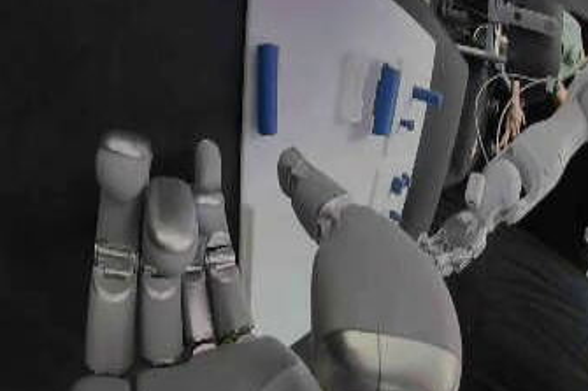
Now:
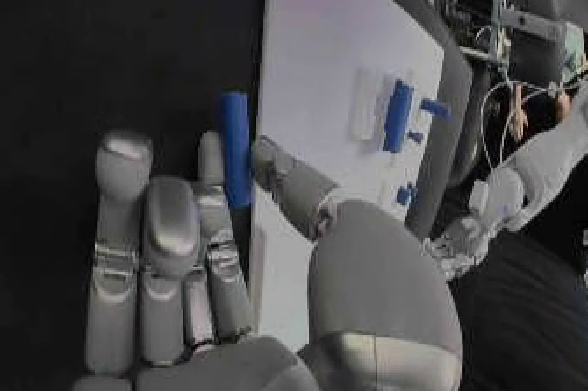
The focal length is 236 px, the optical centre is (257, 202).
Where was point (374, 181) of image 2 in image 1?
[368, 169]
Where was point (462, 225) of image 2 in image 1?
[459, 219]
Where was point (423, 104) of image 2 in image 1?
[415, 93]
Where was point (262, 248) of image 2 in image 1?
[252, 228]
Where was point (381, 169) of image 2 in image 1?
[374, 156]
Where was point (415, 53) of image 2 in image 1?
[404, 41]
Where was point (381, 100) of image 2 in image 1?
[369, 84]
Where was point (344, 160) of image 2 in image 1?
[334, 144]
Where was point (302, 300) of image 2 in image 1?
[297, 288]
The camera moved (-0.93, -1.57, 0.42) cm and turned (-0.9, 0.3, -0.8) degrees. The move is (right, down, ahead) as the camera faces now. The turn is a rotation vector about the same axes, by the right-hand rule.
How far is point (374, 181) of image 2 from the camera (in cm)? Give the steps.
Same point in image 1: (368, 169)
Lens distortion: too large to triangulate
Depth by eye ≈ 27.0 cm
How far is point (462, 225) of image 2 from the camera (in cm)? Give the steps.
Same point in image 1: (459, 219)
Lens distortion: too large to triangulate
Depth by eye ≈ 38.6 cm
